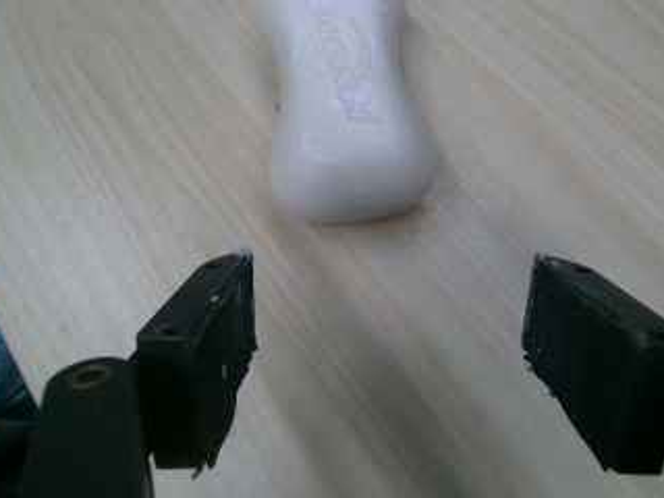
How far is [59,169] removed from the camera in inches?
6.48

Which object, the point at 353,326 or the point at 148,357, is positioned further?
the point at 353,326

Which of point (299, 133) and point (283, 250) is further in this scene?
point (283, 250)

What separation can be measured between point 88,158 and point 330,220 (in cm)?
9.5

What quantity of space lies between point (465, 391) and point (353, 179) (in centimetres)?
7.3

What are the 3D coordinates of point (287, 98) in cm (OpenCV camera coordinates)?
(-1.3, -4.5, 13.6)

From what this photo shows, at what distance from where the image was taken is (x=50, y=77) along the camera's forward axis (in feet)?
0.576

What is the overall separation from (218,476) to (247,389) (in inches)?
1.02

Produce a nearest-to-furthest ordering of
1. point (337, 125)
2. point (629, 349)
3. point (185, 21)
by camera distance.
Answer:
1. point (629, 349)
2. point (337, 125)
3. point (185, 21)

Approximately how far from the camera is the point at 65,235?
0.158 metres

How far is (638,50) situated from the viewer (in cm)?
16.4

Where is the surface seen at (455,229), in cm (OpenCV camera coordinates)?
(4.2, -0.7, 15.1)

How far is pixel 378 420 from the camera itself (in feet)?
0.446

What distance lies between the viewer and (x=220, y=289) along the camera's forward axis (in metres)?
0.081

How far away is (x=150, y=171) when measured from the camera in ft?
0.533

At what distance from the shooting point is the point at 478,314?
0.143 m

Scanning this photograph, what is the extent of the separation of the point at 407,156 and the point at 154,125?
3.82 inches

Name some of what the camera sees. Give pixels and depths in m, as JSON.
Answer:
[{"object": "soap", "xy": [351, 115], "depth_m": 0.129}]
